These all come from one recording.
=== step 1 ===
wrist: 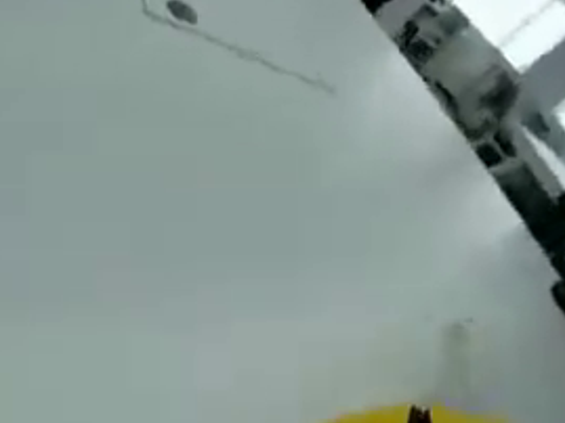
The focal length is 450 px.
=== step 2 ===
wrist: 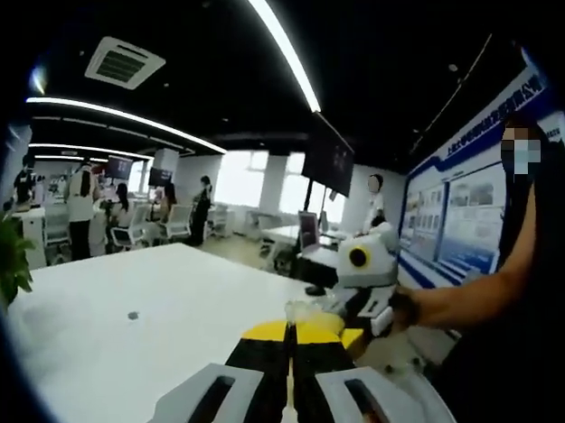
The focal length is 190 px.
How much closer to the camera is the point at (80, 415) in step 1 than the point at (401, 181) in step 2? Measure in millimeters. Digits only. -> 3853
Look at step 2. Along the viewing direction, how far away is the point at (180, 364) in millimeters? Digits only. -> 268
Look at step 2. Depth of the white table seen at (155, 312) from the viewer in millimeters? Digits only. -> 422
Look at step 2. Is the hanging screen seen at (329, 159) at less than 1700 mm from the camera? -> yes
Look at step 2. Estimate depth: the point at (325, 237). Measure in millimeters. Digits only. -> 1922
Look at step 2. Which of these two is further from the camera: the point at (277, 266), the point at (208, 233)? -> point at (208, 233)
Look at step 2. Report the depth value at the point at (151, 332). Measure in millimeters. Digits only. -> 333
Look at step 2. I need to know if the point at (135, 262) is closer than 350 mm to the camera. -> no
